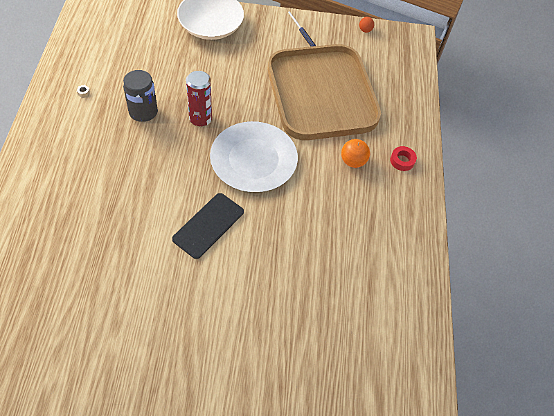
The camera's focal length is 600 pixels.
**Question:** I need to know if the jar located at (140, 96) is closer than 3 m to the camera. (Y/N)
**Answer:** Y

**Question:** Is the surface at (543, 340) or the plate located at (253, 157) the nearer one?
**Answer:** the plate located at (253, 157)

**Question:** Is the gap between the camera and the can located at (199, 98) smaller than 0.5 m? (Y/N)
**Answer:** N

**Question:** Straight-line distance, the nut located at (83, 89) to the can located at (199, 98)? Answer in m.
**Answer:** around 0.31 m

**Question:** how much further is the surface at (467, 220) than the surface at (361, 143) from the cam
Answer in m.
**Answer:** around 1.09 m

